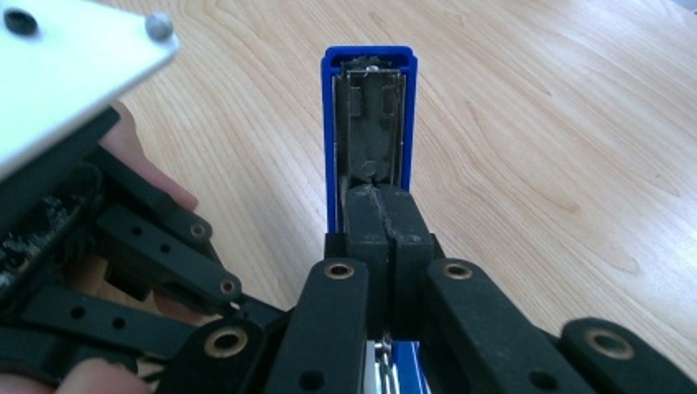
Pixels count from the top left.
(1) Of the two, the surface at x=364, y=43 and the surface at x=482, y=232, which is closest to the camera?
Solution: surface at x=482, y=232
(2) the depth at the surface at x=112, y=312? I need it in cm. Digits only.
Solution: 8.0
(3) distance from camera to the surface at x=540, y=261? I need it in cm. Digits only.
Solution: 18.8
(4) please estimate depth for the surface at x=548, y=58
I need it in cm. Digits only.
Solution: 27.3
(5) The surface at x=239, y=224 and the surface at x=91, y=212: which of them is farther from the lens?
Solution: surface at x=239, y=224
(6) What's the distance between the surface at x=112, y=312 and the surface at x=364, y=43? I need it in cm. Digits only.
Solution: 25.0
